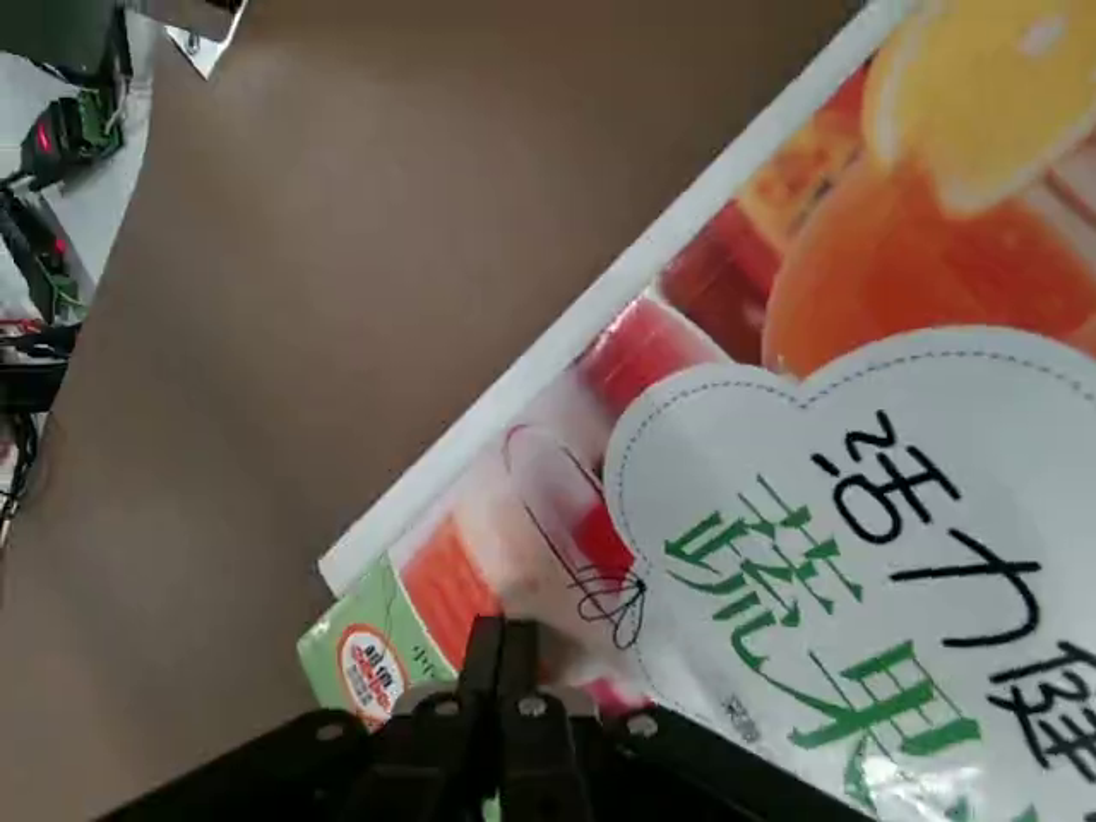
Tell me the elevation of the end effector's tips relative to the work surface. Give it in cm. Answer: 4.8 cm
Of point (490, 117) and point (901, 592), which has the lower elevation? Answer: point (490, 117)
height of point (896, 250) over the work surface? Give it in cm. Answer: 4.3 cm
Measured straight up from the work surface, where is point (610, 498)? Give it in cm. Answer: 4.5 cm
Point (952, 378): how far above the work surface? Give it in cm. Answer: 4.3 cm
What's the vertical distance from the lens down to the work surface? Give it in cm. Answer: 16.7 cm
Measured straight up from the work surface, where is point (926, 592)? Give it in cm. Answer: 4.3 cm
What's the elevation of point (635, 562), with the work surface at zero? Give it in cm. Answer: 4.5 cm
